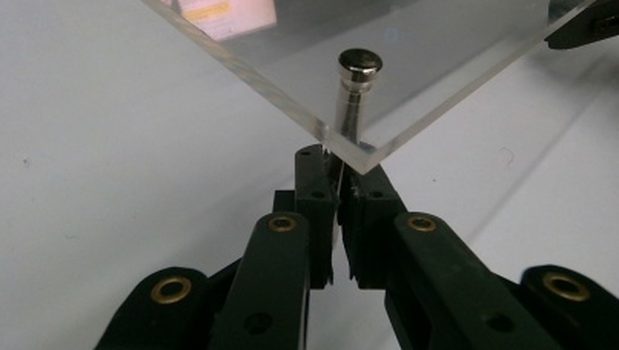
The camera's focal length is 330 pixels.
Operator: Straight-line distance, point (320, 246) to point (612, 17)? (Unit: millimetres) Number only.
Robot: 224
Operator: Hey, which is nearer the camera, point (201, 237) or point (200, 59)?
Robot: point (201, 237)
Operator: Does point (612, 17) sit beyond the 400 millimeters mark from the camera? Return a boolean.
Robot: false
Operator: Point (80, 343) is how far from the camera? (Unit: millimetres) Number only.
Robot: 97
